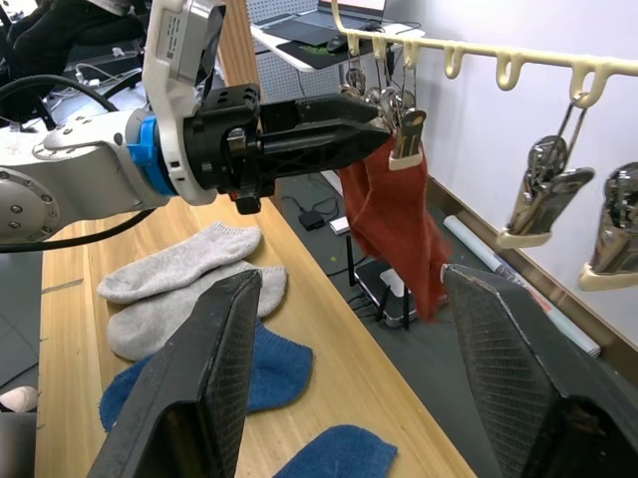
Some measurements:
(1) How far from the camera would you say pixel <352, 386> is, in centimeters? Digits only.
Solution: 32.6
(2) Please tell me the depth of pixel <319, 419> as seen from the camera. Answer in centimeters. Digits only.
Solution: 30.8
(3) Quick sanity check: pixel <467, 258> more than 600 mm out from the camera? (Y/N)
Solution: Y
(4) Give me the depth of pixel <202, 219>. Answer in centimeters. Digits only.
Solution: 51.0
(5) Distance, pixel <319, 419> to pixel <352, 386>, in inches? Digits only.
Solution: 1.5
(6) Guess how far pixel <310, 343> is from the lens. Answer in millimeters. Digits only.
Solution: 359
